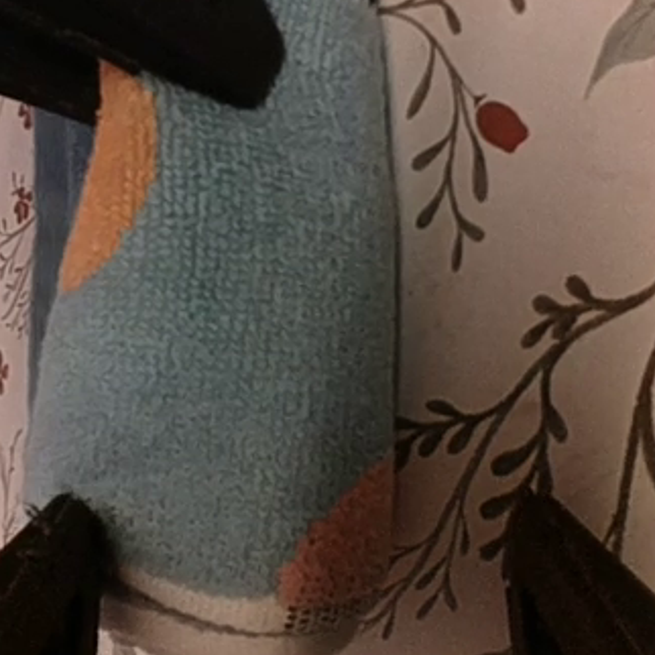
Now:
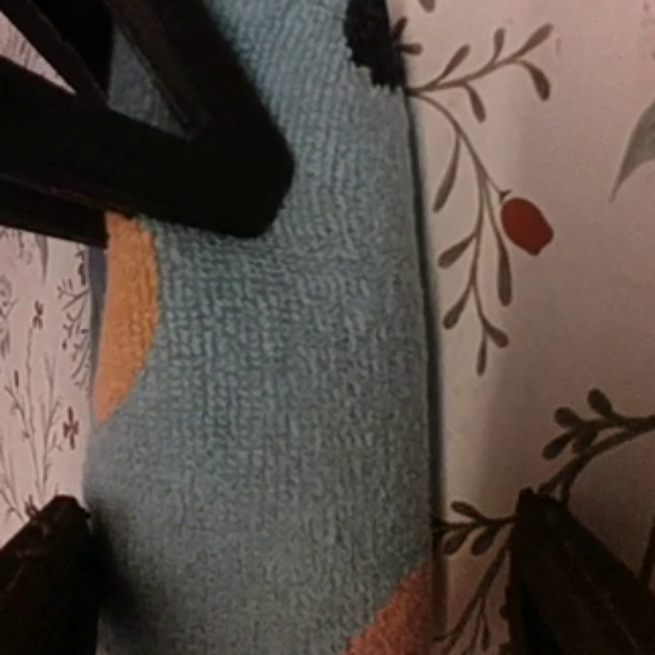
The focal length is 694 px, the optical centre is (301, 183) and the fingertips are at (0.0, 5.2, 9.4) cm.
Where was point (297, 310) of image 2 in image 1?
[289, 180]
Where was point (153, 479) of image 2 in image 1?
[127, 345]
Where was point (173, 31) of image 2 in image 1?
out of view
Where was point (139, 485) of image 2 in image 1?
[110, 352]
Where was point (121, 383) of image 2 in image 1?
[102, 245]
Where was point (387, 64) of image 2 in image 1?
out of view
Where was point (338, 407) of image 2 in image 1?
[321, 279]
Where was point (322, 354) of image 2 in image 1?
[309, 225]
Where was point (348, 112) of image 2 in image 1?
[336, 11]
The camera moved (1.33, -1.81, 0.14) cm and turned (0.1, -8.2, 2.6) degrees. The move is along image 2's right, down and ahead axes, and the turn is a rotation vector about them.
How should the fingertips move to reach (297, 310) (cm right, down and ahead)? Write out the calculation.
Match in image 1: (289, 180)
Lens distortion: small
Without the rotation = (289, 180) rotated by (-0.1, 8.2, -2.6) degrees = (389, 179)
Disparity in y = 179 − 310 = -131 px
Pixels from centre = 179 − 183 = -4 px
Depth = (focal length × move down − pixels from centre × move ahead) / disparity = (694 × (-1.81) − (-4) × 0.14) / (-131) = (-1256.14 − (-0.56)) / (-131) = -1255.58 / (-131) = 9.6 cm
Right of the camera = (x − centre x) × depth / focal length = (297 − 301) × 9.6 / 694 = -0.1 cm
Down from the camera = (y − centre y) × depth / focal length = (310 − 183) × 9.6 / 694 = 1.8 cm
Offset = (right, down, depth) − fingertips = (-0.1, 1.8, 9.6) − (0.0, 5.2, 9.4) = (-0.1, -3.4, 0.2) cm
If I closed now, would that point be between the fingertips? no
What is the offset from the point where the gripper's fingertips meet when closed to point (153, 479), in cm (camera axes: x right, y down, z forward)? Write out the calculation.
Match in image 1: (127, 345)
Lens distortion: too large to triangulate
Estimated depth ≈ 8.5 cm
Right of the camera ≈ -2.0 cm
Down from the camera ≈ 3.9 cm
Offset = (right, down, depth) − fingertips = (-2.0, 3.9, 8.5) − (0.0, 5.2, 9.4) = (-2.0, -1.3, -0.9) cm
If I closed now, would that point be between the fingertips? maybe
